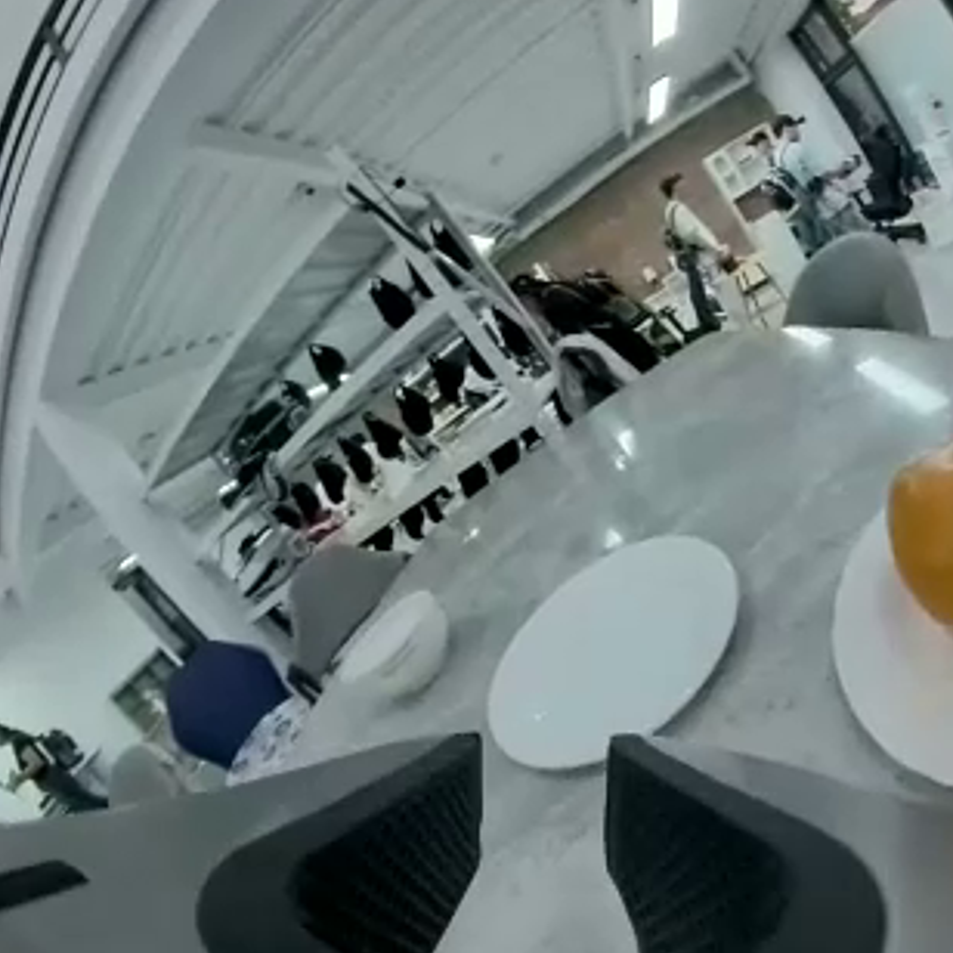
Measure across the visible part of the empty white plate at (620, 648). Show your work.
Actual span ≈ 15.2 cm
Edge pixels: (508, 759), (719, 549)
Span in the image = √((719 − 508)² + (759 − 549)²) = 298 px
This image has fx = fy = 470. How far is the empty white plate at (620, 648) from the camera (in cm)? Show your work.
Distance = focal length × actual span / span in the image = 470 × 15.2 / 298 = 24.0 cm
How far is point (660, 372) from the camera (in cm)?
71.5
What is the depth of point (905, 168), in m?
3.044
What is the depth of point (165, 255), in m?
2.003
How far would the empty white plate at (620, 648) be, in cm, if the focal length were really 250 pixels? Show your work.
Distance = focal length × actual span / span in the image = 250 × 15.2 / 298 = 12.8 cm
